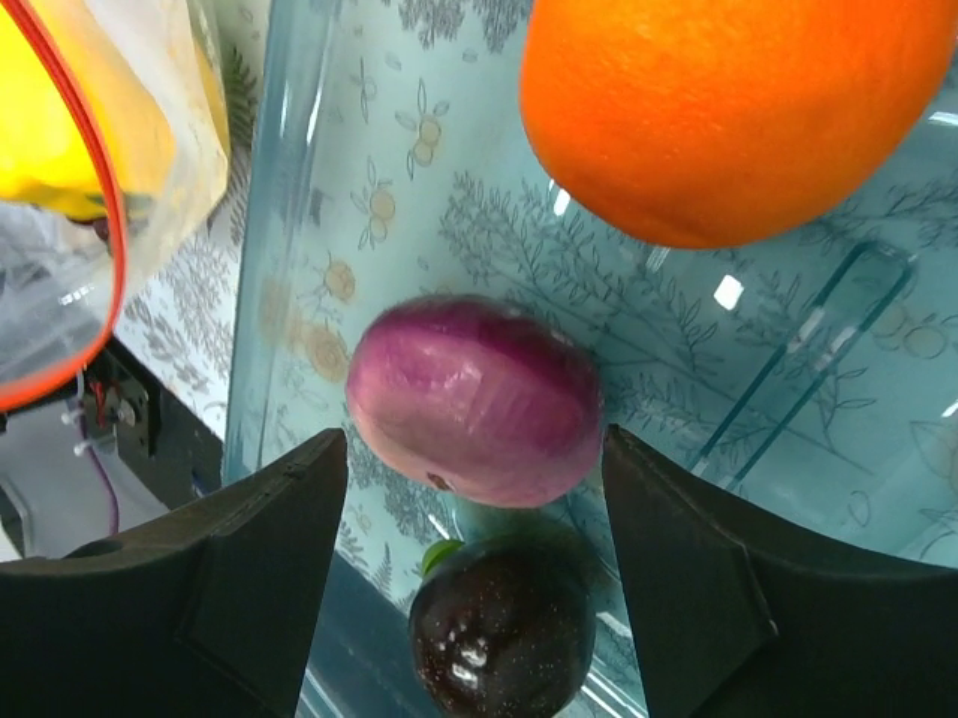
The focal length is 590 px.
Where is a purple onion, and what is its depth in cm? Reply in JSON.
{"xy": [476, 401], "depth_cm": 15.1}
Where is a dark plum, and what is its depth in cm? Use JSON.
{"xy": [502, 628], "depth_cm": 18.6}
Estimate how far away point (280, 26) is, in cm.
22.9
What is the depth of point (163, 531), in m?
0.08
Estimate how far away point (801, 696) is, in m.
0.06
